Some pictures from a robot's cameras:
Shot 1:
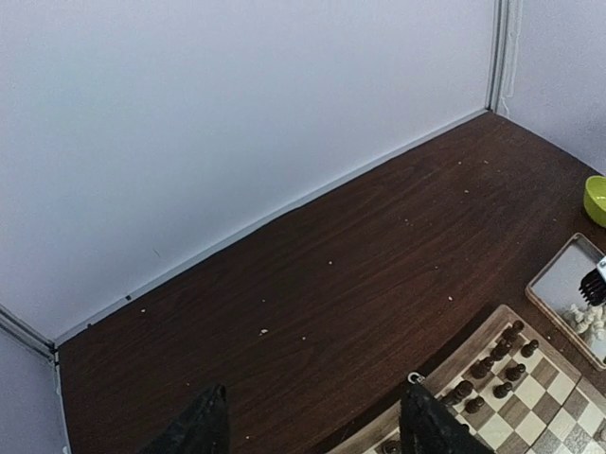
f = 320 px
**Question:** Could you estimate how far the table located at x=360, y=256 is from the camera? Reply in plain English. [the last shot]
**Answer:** 18.3in or so.

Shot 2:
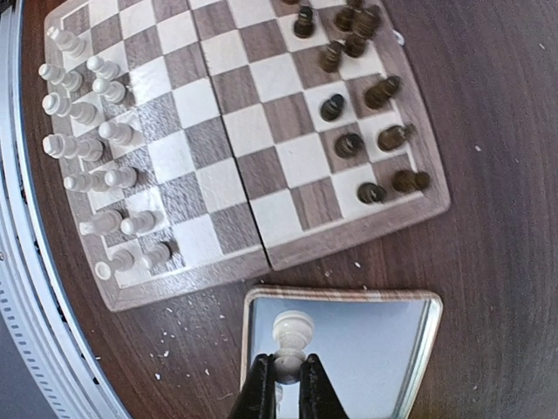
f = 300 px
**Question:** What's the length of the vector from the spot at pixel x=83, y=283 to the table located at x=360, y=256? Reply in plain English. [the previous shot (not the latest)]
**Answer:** Around 17.9in, point to point.

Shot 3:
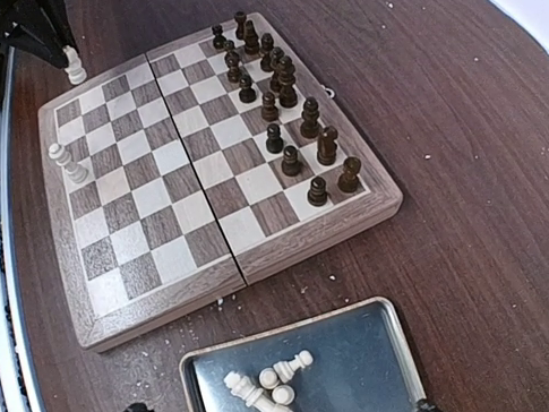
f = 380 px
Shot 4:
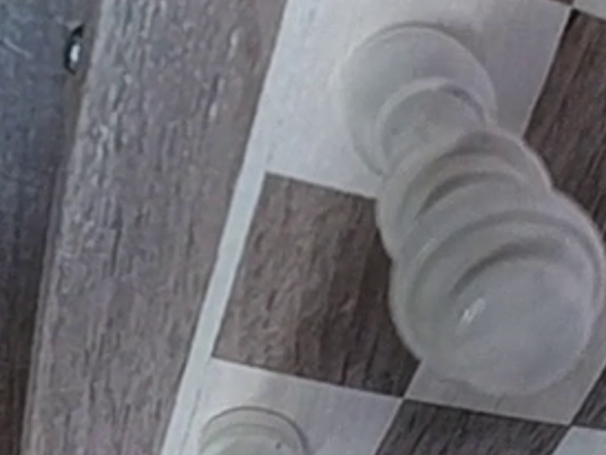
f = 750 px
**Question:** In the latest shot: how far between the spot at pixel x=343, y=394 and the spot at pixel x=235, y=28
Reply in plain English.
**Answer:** Approximately 2.2in.

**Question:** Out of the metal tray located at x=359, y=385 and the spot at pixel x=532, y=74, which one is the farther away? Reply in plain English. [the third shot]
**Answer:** The spot at pixel x=532, y=74, by depth.

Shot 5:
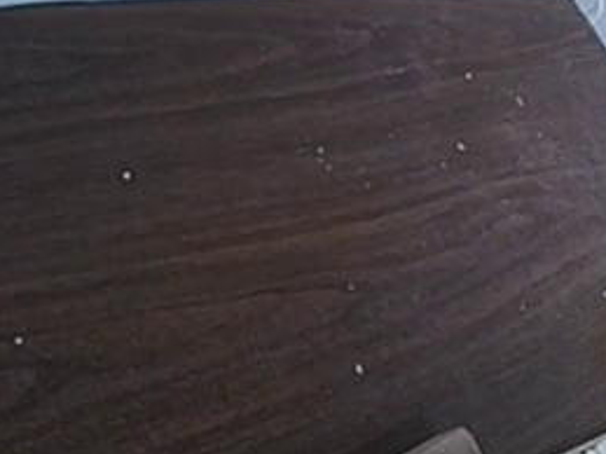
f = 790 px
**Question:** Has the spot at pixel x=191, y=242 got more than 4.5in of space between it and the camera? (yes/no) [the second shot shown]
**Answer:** Yes.

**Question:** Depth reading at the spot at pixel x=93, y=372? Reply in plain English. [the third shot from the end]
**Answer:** Roughly 10.8in from the viewpoint.

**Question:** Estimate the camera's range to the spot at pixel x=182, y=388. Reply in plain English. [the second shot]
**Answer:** The spot at pixel x=182, y=388 sits about 9.4in away.

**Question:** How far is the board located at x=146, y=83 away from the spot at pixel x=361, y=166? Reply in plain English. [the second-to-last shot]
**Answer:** ~1.1in

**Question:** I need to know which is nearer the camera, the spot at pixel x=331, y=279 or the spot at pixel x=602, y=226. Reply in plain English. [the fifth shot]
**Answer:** Looks like the spot at pixel x=331, y=279.

